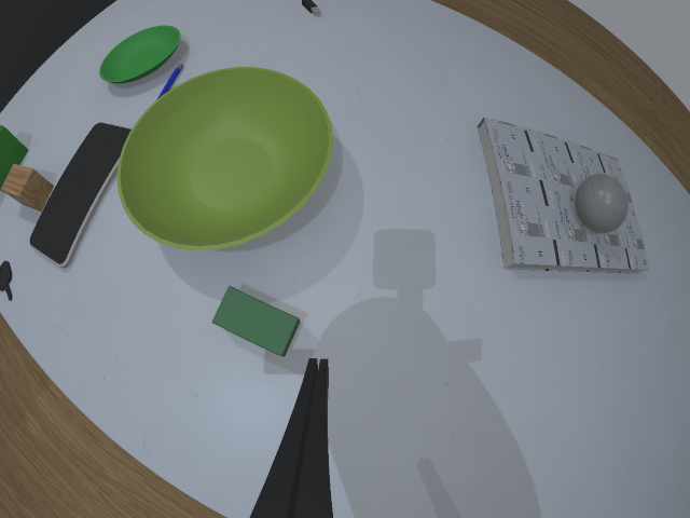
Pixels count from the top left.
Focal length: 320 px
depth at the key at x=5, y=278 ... 18.7 cm
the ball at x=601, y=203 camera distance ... 20.9 cm
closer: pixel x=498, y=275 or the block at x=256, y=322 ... the block at x=256, y=322
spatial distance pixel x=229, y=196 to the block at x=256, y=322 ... 10.4 cm
